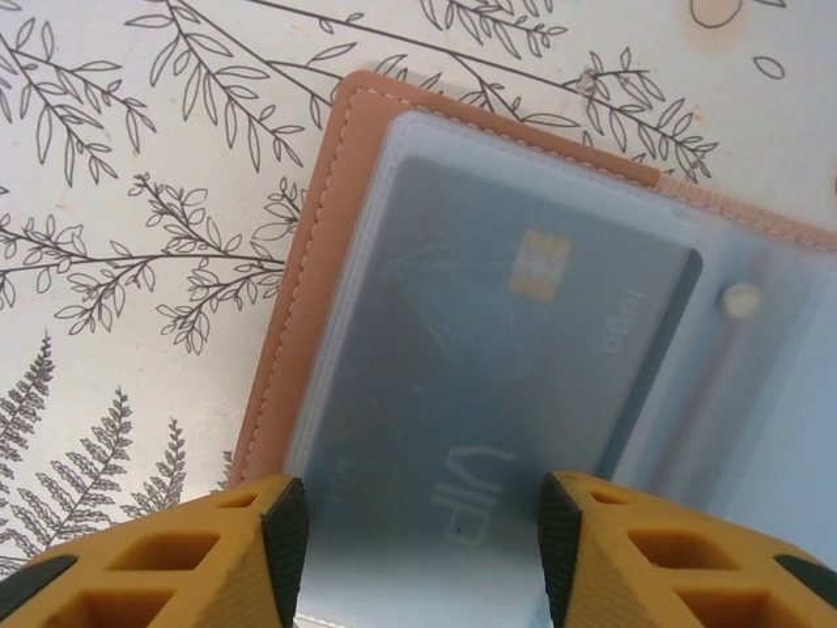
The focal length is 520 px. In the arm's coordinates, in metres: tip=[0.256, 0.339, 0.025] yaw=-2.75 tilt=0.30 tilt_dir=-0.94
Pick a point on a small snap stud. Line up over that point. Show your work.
Small snap stud: at (742, 298)
Going straight down, the gripper lands at: (423, 494)
Gap right in the image ≈ 0.055 m
Gap up in the image ≈ 0.037 m
Image right, in the arm's axes = (cos(yaw), sin(yaw)) = (cos(-2.75), sin(-2.75)) = (-0.924, -0.382)
Image up, in the arm's axes = (-sin(yaw), cos(yaw)) = (0.382, -0.924)
Move = gap right × image right + gap up × image up = 0.055 × (-0.924, -0.382) + 0.037 × (0.382, -0.924) = (-0.037, -0.055) m
Goal = tip + move = (0.256, 0.339) + (-0.037, -0.055) = (0.219, 0.284) m
Length of the move = √((-0.037)² + (-0.055)²) = 0.066 m
Lined up to begin with (within 0.02 m)? 0.066 ≥ 0.02, so no
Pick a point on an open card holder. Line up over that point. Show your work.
Open card holder: at (304, 275)
Going straight down, the gripper lands at: (423, 494)
Gap right in the image ≈ -0.024 m
Gap up in the image ≈ 0.040 m
Image right, in the arm's axes = (cos(yaw), sin(yaw)) = (cos(-2.75), sin(-2.75)) = (-0.924, -0.382)
Image up, in the arm's axes = (-sin(yaw), cos(yaw)) = (0.382, -0.924)
Move = gap right × image right + gap up × image up = -0.024 × (-0.924, -0.382) + 0.040 × (0.382, -0.924) = (0.037, -0.028) m
Goal = tip + move = (0.256, 0.339) + (0.037, -0.028) = (0.293, 0.311) m
Length of the move = √(0.037² + (-0.028)²) = 0.046 m
Lined up to begin with (within 0.02 m)? 0.046 ≥ 0.02, so no
